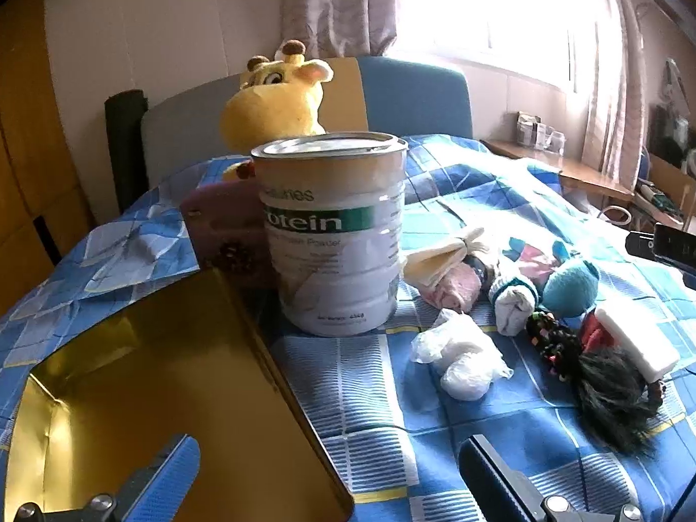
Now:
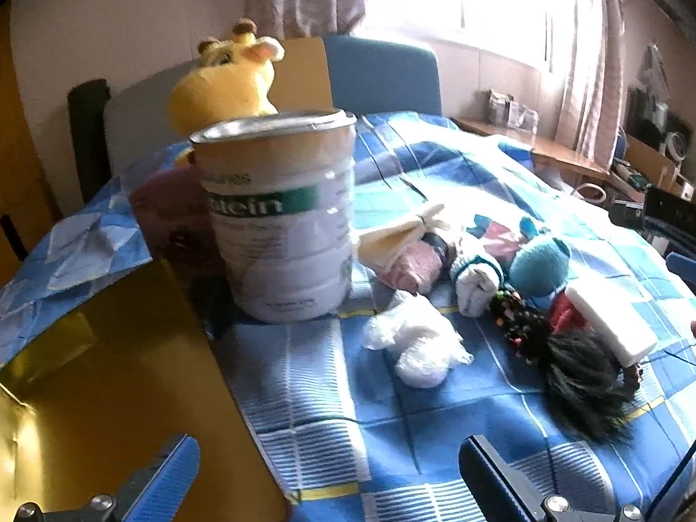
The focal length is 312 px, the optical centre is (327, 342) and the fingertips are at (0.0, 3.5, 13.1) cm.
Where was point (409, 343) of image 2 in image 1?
[456, 357]
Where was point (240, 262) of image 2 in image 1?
[296, 275]
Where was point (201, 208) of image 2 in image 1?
[256, 221]
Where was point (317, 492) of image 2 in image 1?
[367, 495]
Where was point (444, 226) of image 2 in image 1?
[483, 249]
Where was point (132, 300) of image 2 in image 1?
[179, 307]
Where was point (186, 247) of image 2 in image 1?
[236, 258]
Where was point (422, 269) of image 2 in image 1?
[464, 290]
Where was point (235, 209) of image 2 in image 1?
[296, 224]
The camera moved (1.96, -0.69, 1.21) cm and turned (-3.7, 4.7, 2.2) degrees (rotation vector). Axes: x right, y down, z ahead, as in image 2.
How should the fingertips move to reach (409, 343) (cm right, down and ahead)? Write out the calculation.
Same point in image 1: (456, 357)
Lens distortion: too large to triangulate
Depth by eye ≈ 21.4 cm
Right of the camera ≈ 5.8 cm
Down from the camera ≈ 0.0 cm
From the fingertips = (right, down, depth) - fingertips = (5.8, 0.0, 21.4) - (0.0, 3.5, 13.1) = (5.8, -3.5, 8.3) cm
Between the fingers? no
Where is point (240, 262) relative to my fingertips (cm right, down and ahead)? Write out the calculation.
Same point in image 1: (296, 275)
Lens distortion: too large to triangulate
Depth by eye ≈ 23.3 cm
Right of the camera ≈ -6.9 cm
Down from the camera ≈ -6.3 cm
From the fingertips = (right, down, depth) - fingertips = (-6.9, -6.3, 23.3) - (0.0, 3.5, 13.1) = (-6.9, -9.8, 10.2) cm
Between the fingers? no
